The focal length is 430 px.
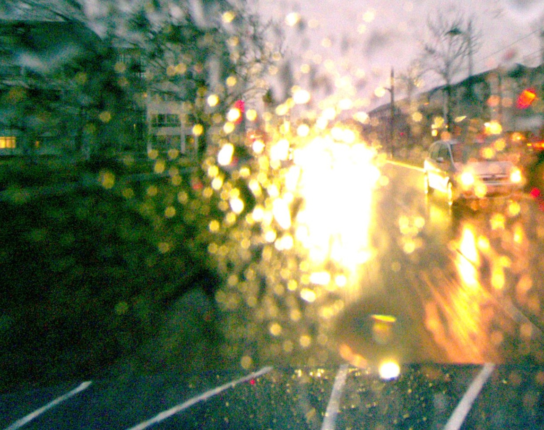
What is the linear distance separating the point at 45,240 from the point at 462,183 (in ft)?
28.6

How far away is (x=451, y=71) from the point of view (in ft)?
62.3

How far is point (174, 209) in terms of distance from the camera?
35.4ft

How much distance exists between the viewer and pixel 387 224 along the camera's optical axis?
8.78 m

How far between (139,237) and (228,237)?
1455 mm

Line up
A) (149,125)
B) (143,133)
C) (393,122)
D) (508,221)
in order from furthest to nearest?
(143,133) → (149,125) → (393,122) → (508,221)

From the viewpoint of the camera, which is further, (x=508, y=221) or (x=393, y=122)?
(x=393, y=122)

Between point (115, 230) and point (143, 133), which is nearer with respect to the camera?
point (115, 230)

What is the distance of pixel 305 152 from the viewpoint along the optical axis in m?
53.3

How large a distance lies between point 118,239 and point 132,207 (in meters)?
3.80

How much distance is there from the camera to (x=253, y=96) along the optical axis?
19.5m

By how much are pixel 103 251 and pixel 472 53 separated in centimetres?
1900

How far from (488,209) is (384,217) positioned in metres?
2.75

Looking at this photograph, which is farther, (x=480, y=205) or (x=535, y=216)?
(x=480, y=205)

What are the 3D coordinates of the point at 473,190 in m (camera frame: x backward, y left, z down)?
(-10.03, -5.05, -0.56)

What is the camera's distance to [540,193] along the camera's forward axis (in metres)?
10.3

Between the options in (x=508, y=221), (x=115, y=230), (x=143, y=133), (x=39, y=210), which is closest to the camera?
(x=115, y=230)

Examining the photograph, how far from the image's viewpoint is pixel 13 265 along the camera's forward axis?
653 centimetres

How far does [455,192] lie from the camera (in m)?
10.2

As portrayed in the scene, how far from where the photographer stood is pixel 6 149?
73.0m

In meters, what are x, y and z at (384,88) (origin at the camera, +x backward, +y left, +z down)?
(-34.99, -9.89, -10.88)

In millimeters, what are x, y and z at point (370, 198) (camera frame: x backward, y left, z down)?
(-12903, -3073, -513)

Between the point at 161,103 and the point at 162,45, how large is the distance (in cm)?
6411
